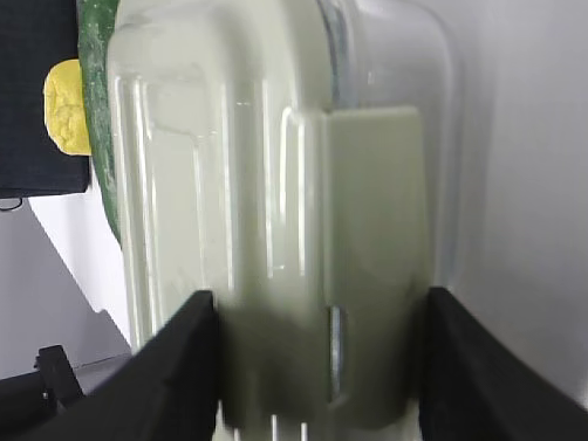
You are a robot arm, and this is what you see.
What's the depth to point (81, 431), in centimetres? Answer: The depth is 7.3 cm.
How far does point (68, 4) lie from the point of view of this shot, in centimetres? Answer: I'd estimate 44.9 cm.
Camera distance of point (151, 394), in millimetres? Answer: The camera is 81 mm from point (151, 394).
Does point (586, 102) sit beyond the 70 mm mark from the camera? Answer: Yes.
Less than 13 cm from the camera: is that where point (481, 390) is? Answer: Yes.
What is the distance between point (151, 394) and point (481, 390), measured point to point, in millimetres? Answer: Approximately 46 mm.
